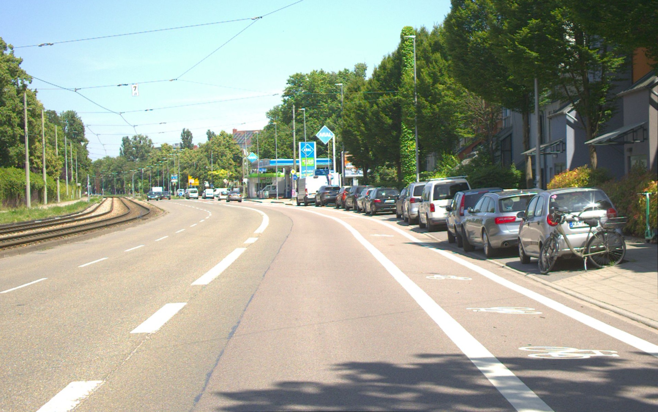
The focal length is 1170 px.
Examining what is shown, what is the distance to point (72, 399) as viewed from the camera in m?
8.45

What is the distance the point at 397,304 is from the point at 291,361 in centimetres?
520

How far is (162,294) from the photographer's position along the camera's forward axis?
16.5 m

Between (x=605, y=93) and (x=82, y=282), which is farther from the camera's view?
(x=605, y=93)

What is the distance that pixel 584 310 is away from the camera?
15.3m

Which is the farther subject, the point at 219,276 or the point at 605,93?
the point at 605,93

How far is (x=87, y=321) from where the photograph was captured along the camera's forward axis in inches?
533

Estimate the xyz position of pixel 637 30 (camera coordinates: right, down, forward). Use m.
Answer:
(7.31, -4.01, 27.64)

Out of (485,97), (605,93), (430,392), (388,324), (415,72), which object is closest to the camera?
(430,392)

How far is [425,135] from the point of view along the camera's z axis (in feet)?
256

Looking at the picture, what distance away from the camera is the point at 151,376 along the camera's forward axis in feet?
31.1

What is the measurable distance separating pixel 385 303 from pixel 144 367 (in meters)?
6.00

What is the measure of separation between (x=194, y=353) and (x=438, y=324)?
137 inches

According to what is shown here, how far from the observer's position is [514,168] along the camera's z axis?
53.2 m

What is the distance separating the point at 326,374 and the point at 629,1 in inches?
776

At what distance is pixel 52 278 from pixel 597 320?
10447mm

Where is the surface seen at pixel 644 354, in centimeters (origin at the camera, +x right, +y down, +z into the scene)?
(300, 142, 1106)

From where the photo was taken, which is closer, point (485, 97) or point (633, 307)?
point (633, 307)

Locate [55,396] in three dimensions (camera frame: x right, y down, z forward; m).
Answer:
(-2.01, 1.43, 8.69)

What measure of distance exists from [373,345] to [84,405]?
149 inches

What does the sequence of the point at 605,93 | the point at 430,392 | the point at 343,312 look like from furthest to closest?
the point at 605,93, the point at 343,312, the point at 430,392

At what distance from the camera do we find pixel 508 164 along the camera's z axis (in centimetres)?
5320

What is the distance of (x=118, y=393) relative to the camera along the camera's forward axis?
868 centimetres
